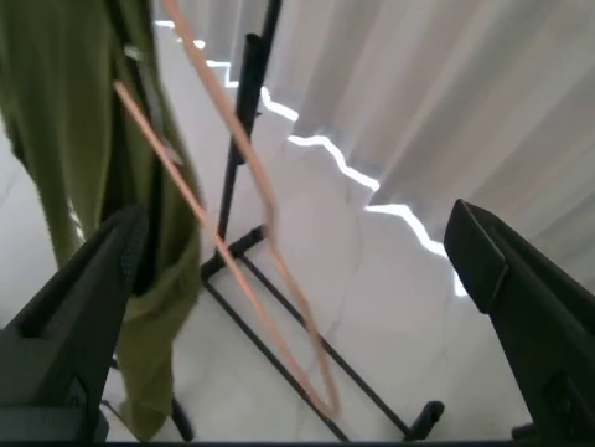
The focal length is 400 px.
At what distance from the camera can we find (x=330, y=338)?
1148mm

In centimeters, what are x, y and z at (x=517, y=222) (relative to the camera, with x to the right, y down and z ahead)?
(62.5, -0.2, 118.5)

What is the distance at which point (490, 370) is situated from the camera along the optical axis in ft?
4.018

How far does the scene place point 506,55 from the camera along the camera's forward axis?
0.991 meters

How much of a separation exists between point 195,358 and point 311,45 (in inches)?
40.86

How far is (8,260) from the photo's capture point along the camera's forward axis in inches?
40.01

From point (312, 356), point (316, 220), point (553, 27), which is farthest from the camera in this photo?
point (316, 220)

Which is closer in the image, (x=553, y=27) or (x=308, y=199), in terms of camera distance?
(x=553, y=27)

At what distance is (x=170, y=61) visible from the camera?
161.3 cm

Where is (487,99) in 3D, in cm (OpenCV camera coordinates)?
(49.2, -32.0, 107.3)

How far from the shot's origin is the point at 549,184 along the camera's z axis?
3.509 feet

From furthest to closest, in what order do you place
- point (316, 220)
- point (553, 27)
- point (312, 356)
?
point (316, 220)
point (312, 356)
point (553, 27)

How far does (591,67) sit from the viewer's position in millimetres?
889

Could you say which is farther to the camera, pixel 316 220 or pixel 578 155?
pixel 316 220

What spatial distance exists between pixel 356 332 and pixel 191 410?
50.1 centimetres

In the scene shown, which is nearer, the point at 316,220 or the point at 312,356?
the point at 312,356

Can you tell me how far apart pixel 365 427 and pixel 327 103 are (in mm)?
1030

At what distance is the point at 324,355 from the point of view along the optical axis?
3.574 feet

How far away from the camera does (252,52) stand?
24.77 inches

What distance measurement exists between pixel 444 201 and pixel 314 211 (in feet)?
1.371

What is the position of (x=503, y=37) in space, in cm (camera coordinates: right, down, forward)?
(48.4, -43.7, 97.3)

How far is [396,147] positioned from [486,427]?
0.866m

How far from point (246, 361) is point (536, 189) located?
2.930 ft
